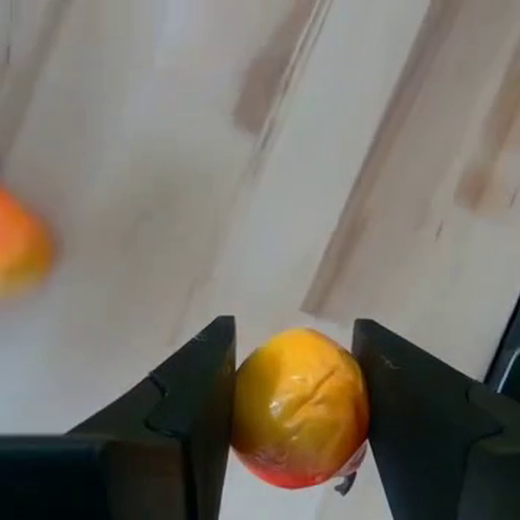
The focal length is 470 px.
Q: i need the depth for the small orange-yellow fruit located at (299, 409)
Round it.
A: Seen from the camera, the small orange-yellow fruit located at (299, 409) lies at a depth of 3 inches.
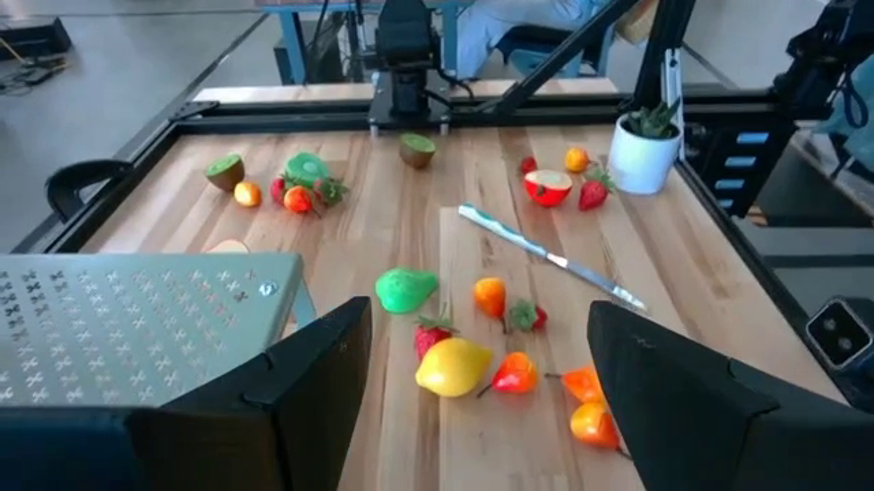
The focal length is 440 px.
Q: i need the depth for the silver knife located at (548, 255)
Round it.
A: Seen from the camera, the silver knife located at (548, 255) lies at a depth of 18 inches.
